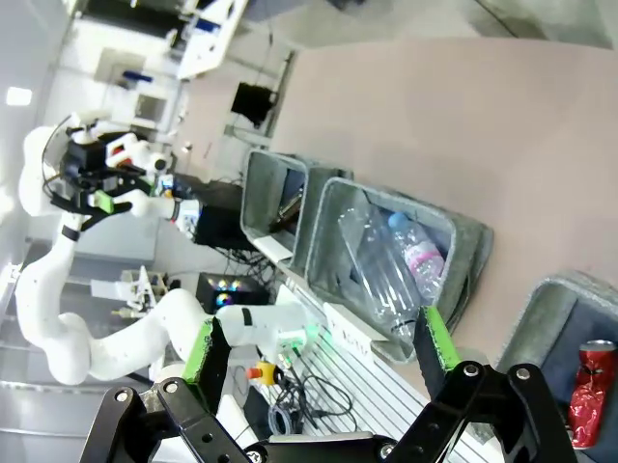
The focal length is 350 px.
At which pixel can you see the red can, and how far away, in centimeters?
[588, 390], 27.5 centimeters

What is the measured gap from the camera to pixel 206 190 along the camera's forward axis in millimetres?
2073

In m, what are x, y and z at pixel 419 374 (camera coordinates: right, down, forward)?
(0.183, 0.227, 0.534)

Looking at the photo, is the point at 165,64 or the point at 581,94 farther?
the point at 165,64

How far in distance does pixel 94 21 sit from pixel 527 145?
5.82m

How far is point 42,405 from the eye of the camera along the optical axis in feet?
8.26

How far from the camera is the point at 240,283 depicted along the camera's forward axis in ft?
9.07

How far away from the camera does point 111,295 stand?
2695mm

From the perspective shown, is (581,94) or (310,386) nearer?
(581,94)

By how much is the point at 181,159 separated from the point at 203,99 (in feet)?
1.48

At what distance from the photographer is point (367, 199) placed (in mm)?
653

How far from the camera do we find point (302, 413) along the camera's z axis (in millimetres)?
970

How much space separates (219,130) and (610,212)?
5.793 feet

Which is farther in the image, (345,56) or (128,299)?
(128,299)

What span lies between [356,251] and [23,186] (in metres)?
0.67

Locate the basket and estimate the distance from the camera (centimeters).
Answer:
(547, 294), 33.8 centimeters

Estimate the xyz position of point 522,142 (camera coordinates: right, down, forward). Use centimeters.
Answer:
(30.8, -13.9, 42.8)

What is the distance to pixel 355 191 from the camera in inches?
25.79

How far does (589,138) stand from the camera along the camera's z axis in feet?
1.12
